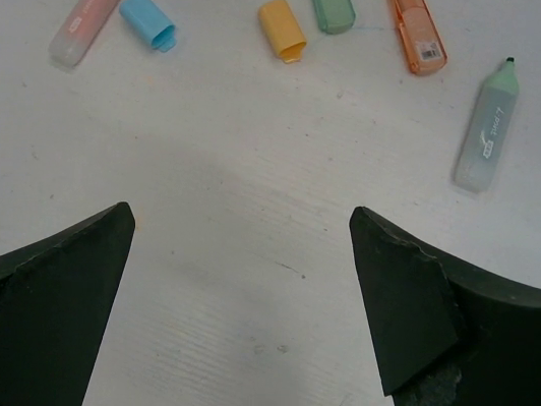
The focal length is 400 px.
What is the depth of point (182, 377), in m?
0.257
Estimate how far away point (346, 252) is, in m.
0.271
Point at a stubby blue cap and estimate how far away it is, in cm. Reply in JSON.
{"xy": [138, 10], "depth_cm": 28.9}
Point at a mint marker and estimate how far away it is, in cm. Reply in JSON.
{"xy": [499, 90], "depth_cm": 27.9}
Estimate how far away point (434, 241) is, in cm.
27.1
